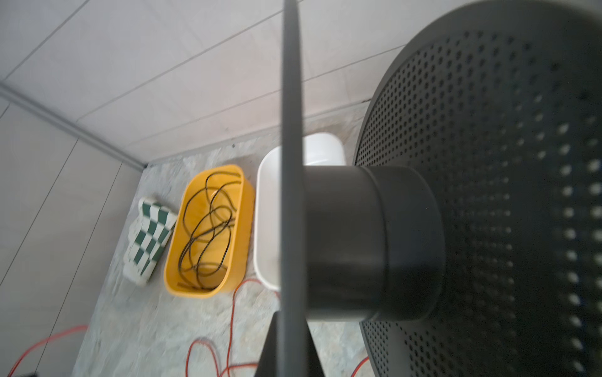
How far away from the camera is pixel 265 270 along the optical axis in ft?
1.126

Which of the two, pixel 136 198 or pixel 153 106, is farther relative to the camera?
pixel 136 198

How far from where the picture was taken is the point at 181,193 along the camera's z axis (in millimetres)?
592

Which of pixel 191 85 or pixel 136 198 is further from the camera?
pixel 136 198

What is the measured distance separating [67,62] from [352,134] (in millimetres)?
606

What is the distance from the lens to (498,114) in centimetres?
6.7

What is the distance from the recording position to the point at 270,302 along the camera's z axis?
37.2cm

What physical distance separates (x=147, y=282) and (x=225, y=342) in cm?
27.7

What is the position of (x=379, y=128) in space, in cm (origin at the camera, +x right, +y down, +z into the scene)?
(5.5, -4.3, 13.0)

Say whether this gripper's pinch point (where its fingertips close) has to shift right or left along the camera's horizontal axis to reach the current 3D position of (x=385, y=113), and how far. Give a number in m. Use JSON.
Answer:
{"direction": "right", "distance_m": 0.057}

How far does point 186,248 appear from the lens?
18.03 inches

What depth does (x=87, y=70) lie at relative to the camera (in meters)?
0.455

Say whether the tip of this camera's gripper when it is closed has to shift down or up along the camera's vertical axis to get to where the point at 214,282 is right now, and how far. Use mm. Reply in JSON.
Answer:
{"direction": "down", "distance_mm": 100}

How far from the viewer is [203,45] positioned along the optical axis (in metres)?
0.394

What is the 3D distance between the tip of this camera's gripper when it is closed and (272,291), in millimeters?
302

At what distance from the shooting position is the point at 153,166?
2.340ft

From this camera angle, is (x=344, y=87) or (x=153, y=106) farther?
(x=153, y=106)

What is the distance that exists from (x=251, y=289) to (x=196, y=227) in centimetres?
19.1

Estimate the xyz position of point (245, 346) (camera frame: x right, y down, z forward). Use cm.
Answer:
(-7.7, 23.1, 36.4)

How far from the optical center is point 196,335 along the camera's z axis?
0.412 m

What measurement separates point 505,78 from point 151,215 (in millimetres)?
678

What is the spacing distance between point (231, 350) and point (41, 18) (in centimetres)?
63.7

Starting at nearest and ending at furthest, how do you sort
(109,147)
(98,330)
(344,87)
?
(344,87), (98,330), (109,147)

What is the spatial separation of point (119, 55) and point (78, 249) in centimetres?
51.2

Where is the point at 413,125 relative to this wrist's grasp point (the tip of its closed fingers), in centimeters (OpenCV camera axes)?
(6.1, -8.6, 0.9)

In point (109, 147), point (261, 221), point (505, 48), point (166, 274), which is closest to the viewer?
point (505, 48)

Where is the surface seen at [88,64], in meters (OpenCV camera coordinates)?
(-0.420, -0.272, 0.443)
